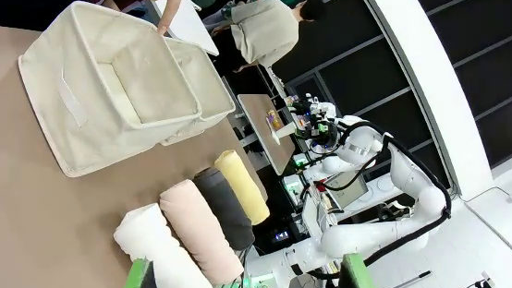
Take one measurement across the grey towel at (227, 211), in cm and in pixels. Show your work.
Physical size ~ 20.1 cm
Edge pixels: (204, 170), (247, 246)
Size in the image = sqrt((247 - 204)**2 + (246 - 170)**2) = 87 px
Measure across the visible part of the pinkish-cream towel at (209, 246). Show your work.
Physical size ~ 20.6 cm
Edge pixels: (172, 187), (231, 280)
Size in the image = sqrt((231 - 172)**2 + (280 - 187)**2) = 110 px
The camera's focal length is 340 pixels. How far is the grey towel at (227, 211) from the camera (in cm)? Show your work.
Distance = focal length * physical size / size in the image = 340 * 20.1 / 87 = 78.6 cm
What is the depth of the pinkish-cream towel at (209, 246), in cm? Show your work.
Distance = focal length * physical size / size in the image = 340 * 20.6 / 110 = 63.7 cm
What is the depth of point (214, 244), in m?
0.607
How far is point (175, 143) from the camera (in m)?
0.787
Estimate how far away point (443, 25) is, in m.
3.543
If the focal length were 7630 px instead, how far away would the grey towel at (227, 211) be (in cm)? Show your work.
Distance = focal length * physical size / size in the image = 7630 * 20.1 / 87 = 1762.8 cm
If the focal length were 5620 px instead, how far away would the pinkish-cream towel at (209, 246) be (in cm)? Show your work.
Distance = focal length * physical size / size in the image = 5620 * 20.6 / 110 = 1052.5 cm
